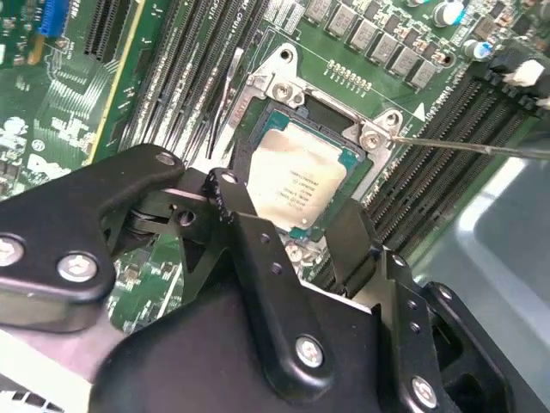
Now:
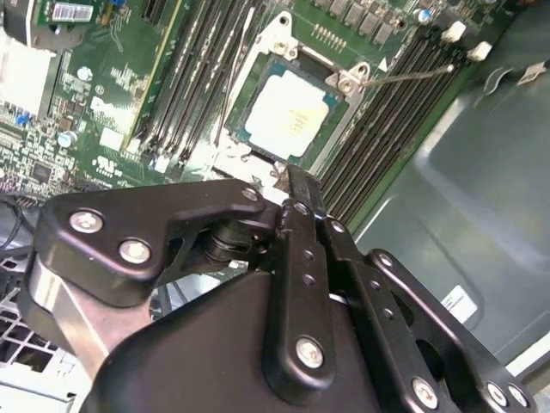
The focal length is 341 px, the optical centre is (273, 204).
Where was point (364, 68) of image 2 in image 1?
[395, 117]
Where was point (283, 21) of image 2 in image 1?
[285, 55]
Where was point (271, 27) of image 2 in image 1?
[268, 64]
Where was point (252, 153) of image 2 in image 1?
hidden
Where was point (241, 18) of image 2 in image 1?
[228, 52]
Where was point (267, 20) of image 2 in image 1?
[263, 54]
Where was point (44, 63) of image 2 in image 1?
out of view
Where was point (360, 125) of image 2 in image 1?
[387, 188]
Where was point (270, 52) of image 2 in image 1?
[267, 97]
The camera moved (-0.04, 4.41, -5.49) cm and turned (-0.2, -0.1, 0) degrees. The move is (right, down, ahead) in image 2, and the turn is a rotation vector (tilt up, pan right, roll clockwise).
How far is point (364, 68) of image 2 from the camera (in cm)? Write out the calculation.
Same point in image 1: (395, 117)
Lens distortion: small
Corrected for the turn = (395, 117) rotated by (0.2, 0.1, 0) degrees = (396, 116)
Disparity in y = 116 - 68 = 48 px
Pixels from centre = 116 - 204 = -88 px
Depth = (focal length * move down - pixels from centre * move ahead) / disparity = (341 * 4.41 - (-88) * (-5.49)) / 48 = (1503.81 - 483.12) / 48 = 1020.69 / 48 = 21.3 cm
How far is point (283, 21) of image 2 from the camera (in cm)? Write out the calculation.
Same point in image 1: (285, 55)
Lens distortion: small
Corrected for the turn = (285, 55) rotated by (0.2, 0.1, 0) degrees = (286, 54)
Disparity in y = 54 - 21 = 33 px
Pixels from centre = 54 - 204 = -150 px
Depth = (focal length * move down - pixels from centre * move ahead) / disparity = (341 * 4.41 - (-150) * (-5.49)) / 33 = (1503.81 - 823.5) / 33 = 680.31 / 33 = 20.6 cm
